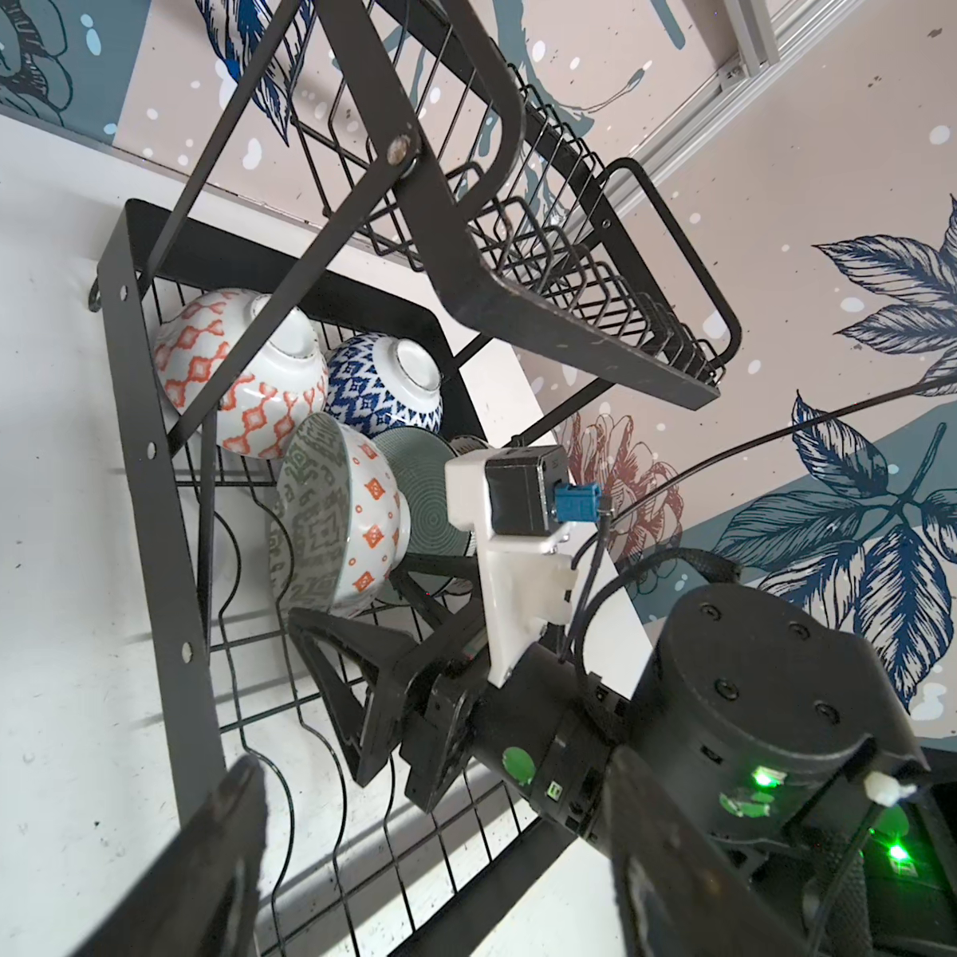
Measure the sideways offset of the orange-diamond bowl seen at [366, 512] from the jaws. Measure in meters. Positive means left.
0.04
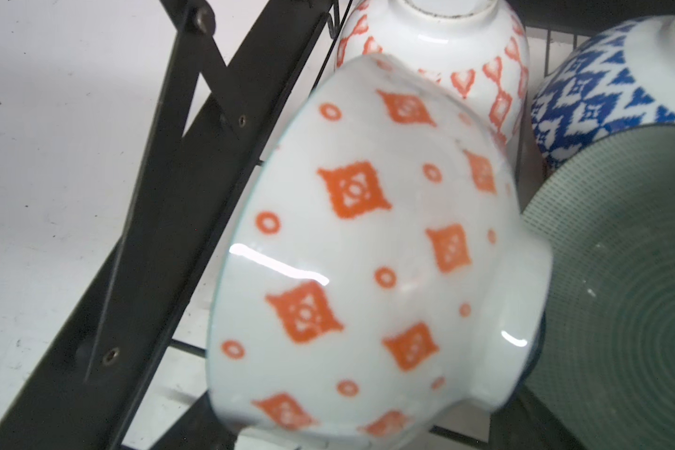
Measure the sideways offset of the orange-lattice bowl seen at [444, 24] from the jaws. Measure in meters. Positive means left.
-0.03
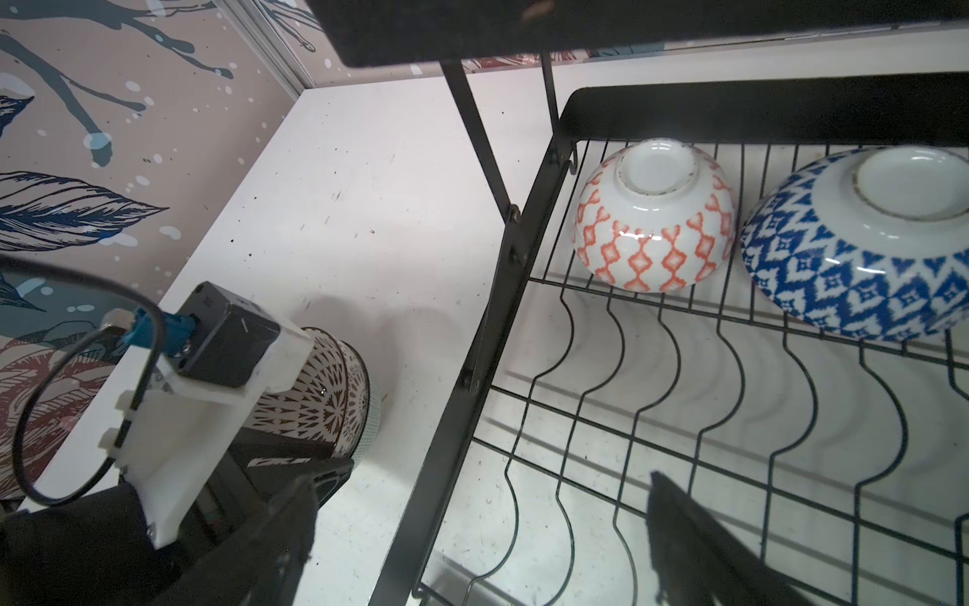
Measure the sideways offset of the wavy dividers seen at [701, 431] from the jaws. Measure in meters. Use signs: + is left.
-0.13
